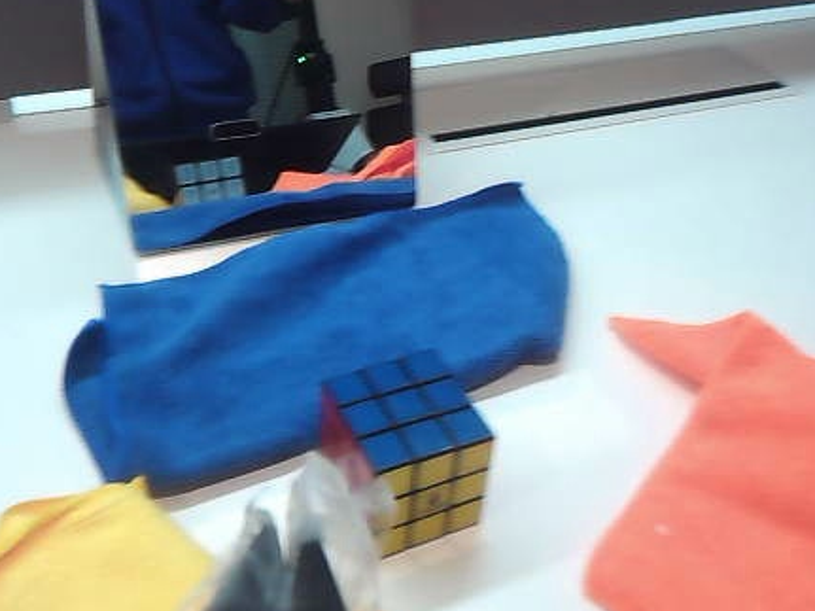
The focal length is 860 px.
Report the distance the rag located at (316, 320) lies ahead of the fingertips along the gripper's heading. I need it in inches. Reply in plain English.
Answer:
The along-axis distance from the fingertips to the rag located at (316, 320) works out to 13.2 inches.
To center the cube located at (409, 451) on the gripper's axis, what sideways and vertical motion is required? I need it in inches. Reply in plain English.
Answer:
Aligning the claw with the cube located at (409, 451) in the gripper's own frame takes 1.0 inches to the right and 6.8 inches down.
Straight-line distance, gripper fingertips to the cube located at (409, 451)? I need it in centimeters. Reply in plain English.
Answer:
The cube located at (409, 451) is located 26.2 centimeters from the end effector's fingertips.
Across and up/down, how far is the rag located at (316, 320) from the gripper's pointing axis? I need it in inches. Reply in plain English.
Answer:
In the gripper's frame, pointing the fingers straight at the rag located at (316, 320) calls for a shift of 0.9 inches to the left and 8.2 inches down.
